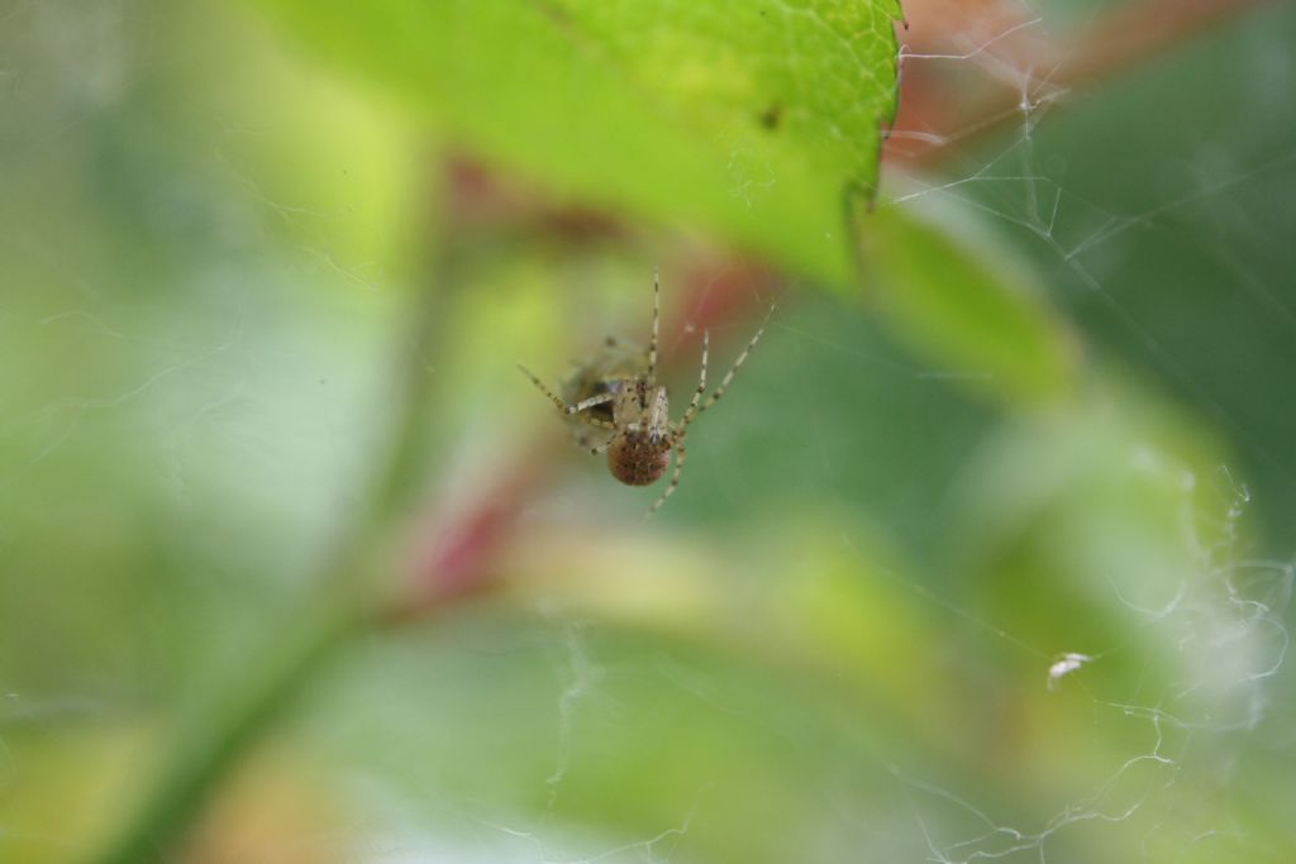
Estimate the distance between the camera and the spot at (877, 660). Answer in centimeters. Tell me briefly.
8.5 cm, roughly.
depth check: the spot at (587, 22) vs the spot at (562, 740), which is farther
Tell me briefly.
Probably the spot at (562, 740).
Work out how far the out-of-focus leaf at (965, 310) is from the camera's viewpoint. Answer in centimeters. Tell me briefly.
I'd estimate 7.0 cm.
